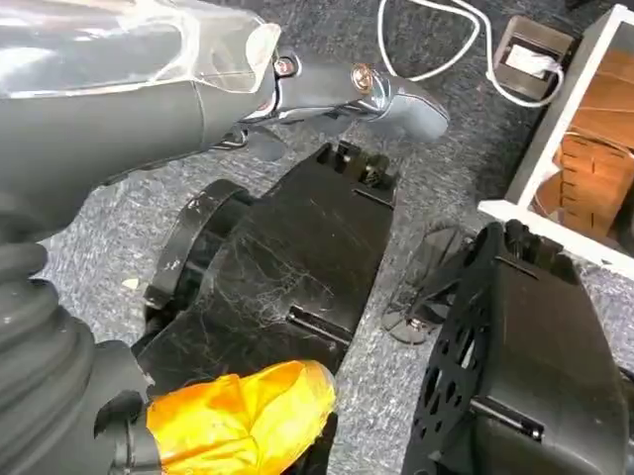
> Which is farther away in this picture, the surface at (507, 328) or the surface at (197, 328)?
surface at (507, 328)
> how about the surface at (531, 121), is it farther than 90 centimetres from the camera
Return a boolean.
false
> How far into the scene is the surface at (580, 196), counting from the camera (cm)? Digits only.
63.9
